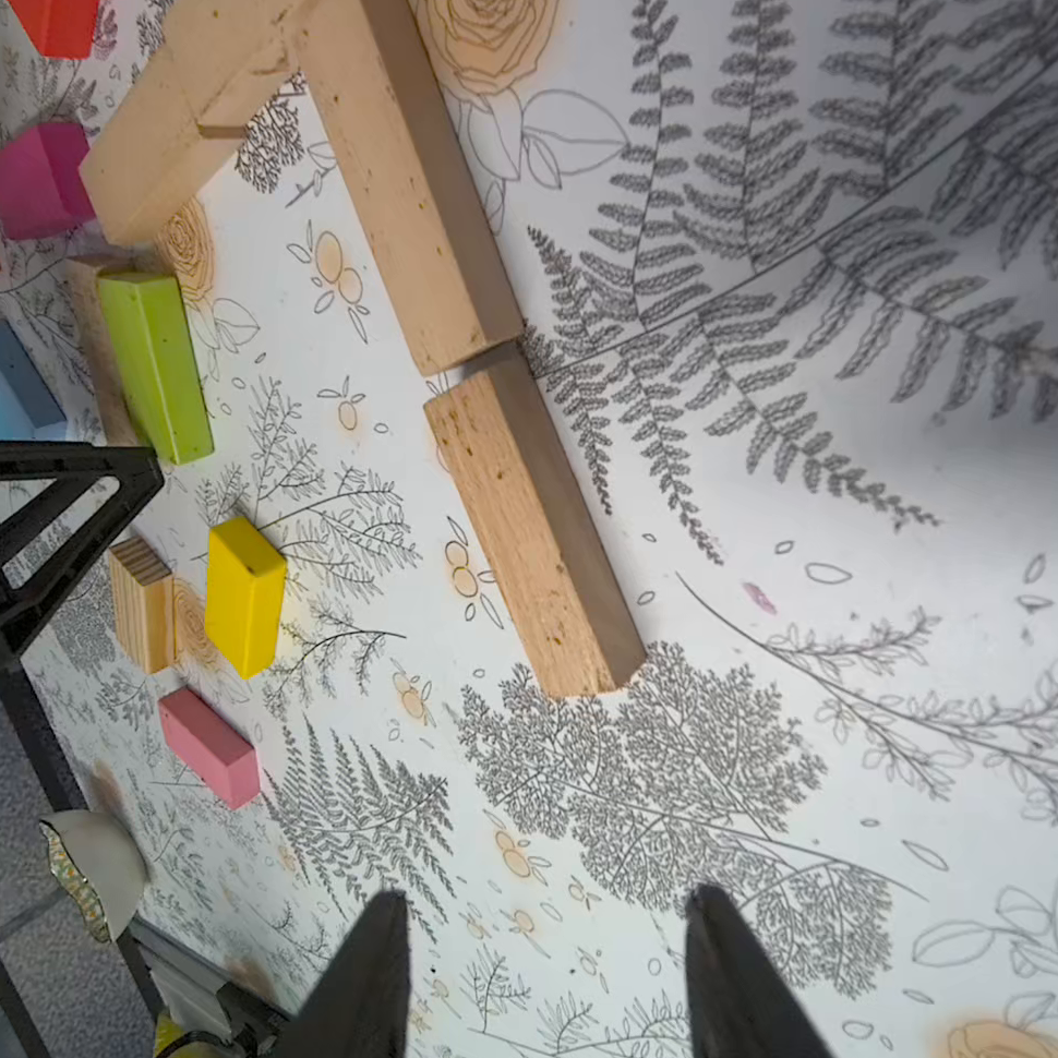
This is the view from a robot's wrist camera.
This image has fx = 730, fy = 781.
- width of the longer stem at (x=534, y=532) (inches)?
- ~1.1 inches
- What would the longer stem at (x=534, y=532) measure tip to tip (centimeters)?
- ~7.6 centimeters
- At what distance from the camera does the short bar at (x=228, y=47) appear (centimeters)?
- ~17.9 centimeters
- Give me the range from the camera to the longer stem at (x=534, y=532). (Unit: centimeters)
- ~16.9 centimeters
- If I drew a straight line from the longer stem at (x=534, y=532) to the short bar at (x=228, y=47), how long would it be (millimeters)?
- ~134 millimeters
